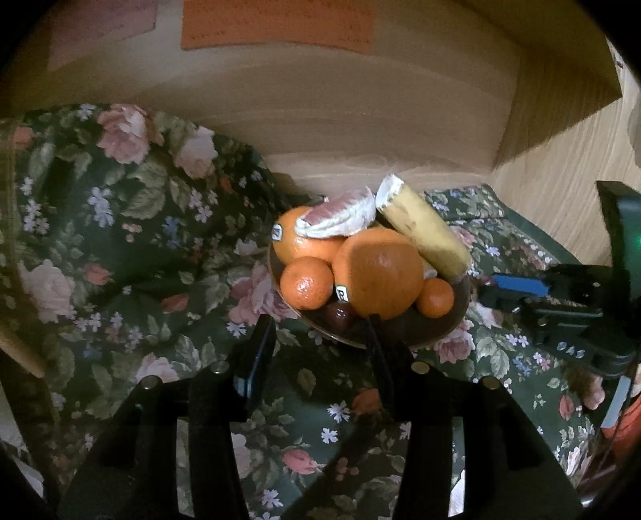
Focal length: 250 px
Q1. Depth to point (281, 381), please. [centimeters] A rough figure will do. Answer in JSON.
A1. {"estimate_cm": 15}

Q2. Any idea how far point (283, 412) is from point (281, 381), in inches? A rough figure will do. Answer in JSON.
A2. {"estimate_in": 1}

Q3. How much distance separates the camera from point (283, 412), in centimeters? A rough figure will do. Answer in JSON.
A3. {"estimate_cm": 13}

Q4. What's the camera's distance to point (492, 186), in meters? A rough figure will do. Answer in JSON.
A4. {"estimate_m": 0.40}

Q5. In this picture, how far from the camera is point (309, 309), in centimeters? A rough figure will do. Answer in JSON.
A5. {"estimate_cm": 16}

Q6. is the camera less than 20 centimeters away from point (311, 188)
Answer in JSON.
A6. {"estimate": false}

